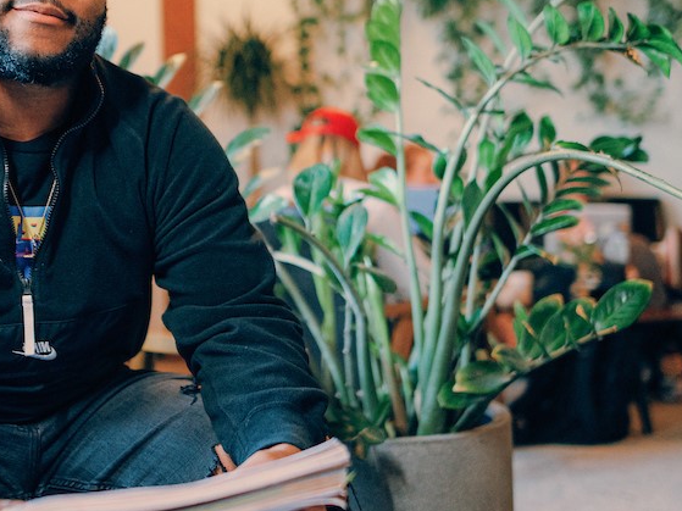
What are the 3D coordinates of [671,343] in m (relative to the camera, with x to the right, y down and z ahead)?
(1.42, 0.37, 4.51)

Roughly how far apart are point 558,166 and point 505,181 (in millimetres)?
358

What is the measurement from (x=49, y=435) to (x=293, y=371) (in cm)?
33

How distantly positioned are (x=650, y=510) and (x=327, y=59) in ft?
10.8

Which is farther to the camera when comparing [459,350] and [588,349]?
[588,349]

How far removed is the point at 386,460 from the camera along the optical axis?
1.58m

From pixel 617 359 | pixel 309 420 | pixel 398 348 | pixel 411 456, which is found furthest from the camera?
pixel 617 359

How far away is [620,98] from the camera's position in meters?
5.44

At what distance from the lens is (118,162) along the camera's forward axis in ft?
4.26

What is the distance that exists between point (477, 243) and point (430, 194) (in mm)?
1430

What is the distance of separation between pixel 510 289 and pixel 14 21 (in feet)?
8.16

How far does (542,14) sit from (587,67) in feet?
12.9

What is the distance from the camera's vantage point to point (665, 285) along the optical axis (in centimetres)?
451

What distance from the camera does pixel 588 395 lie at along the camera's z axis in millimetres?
3566

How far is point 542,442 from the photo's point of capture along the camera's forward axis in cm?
363

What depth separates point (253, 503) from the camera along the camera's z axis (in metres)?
0.81

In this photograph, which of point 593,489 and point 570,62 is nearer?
point 593,489

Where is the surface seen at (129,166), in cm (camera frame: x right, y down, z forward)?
(-28, -12, 130)

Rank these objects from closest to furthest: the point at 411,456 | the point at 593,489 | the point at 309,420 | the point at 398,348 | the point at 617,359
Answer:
the point at 309,420 → the point at 411,456 → the point at 398,348 → the point at 593,489 → the point at 617,359

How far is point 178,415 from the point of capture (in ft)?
4.12

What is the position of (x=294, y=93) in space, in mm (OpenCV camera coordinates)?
(-257, -895, 5416)

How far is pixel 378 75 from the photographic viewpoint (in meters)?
1.64
